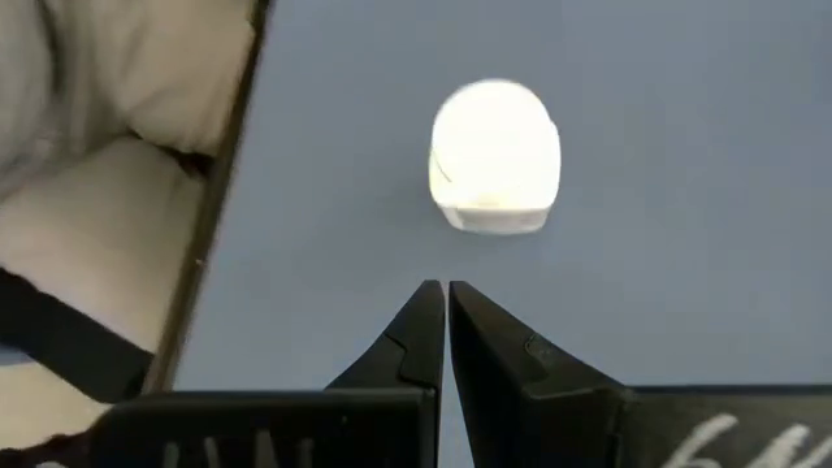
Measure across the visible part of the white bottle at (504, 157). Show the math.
True size ≈ 4.5 cm
Opposite edges: (429, 157), (560, 157)
Size in pixels = 560 - 429 = 131 px
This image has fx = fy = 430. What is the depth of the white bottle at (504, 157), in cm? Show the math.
Distance from the camera = focal length · true size / size in pixels = 430 · 4.5 / 131 = 14.8 cm
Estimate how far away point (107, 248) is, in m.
0.47
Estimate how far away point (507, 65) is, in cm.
22.5
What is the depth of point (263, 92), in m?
0.25
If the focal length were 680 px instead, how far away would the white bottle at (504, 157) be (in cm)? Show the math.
Distance from the camera = focal length · true size / size in pixels = 680 · 4.5 / 131 = 23.4 cm
